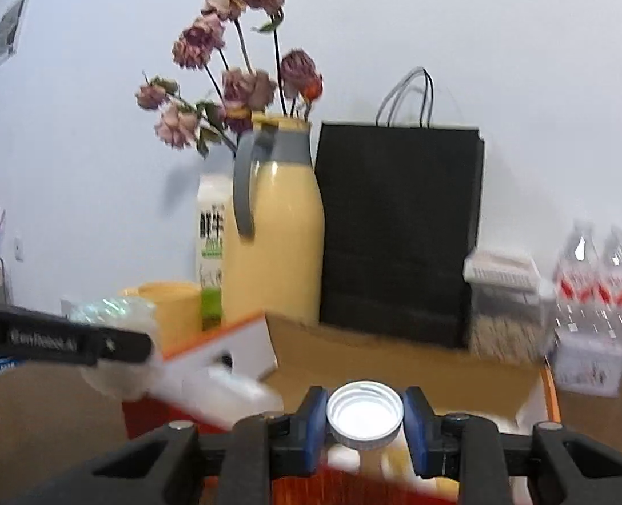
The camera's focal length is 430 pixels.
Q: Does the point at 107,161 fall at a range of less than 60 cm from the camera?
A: No.
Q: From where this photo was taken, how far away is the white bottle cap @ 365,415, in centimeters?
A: 12.6 cm.
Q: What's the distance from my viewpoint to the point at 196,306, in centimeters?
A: 55.4 cm.
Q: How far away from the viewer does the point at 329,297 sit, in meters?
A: 0.655 m.
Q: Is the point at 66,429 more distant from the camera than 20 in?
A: No.
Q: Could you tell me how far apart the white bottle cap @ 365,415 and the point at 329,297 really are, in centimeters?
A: 52.9 cm.
